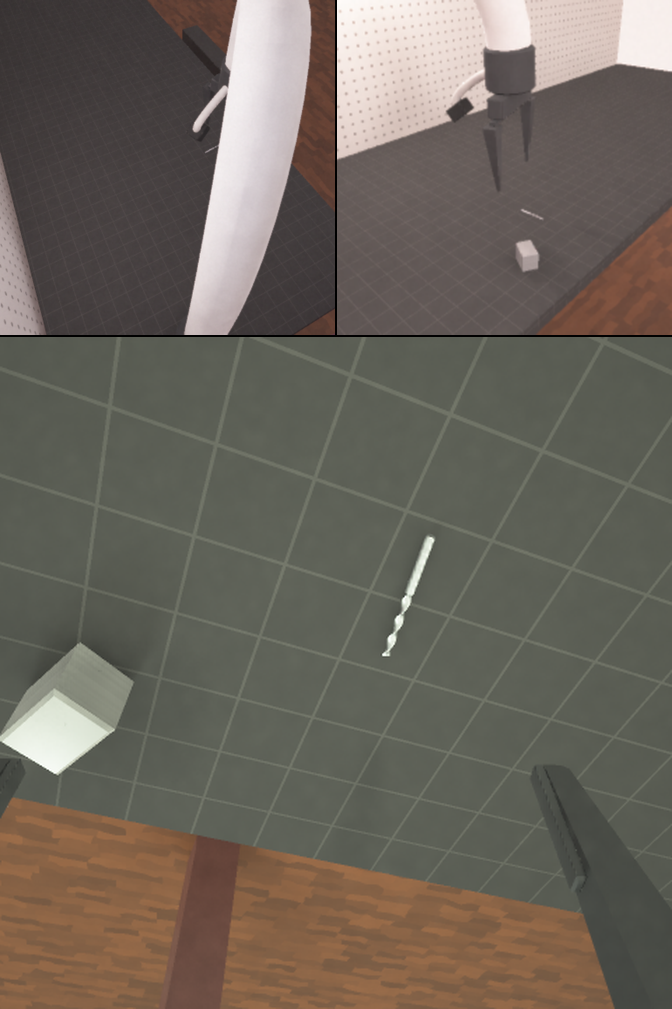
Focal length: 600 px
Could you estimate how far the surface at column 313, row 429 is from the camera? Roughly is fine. approx. 7 inches
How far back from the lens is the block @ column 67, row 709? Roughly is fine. approx. 8 inches
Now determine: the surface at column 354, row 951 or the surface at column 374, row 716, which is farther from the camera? the surface at column 354, row 951
